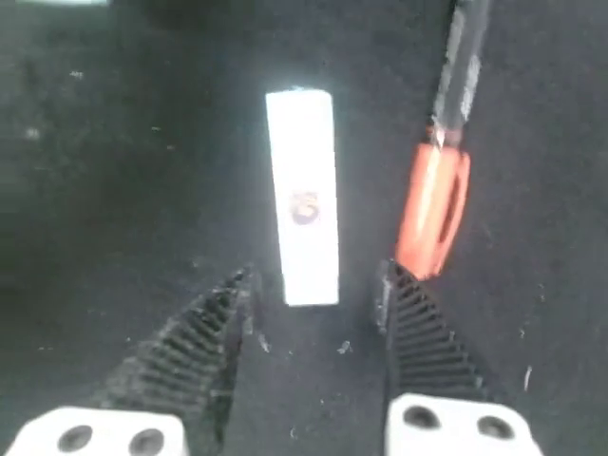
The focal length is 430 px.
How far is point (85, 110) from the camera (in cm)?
12.8
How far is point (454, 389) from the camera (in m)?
0.09
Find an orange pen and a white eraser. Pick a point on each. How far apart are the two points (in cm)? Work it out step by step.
Orange pen: pixel (435, 201), depth ≈ 13.5 cm
White eraser: pixel (300, 114), depth ≈ 12.6 cm
Offset in the image plane ≈ 4.9 cm
Depth offset = 13.5 − 12.6 = 0.9 cm
Straight-line distance = √(offset in the image plane² + depth offset²) = √(4.9² + 0.9²) = 5.0 cm
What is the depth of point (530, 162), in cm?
13.9
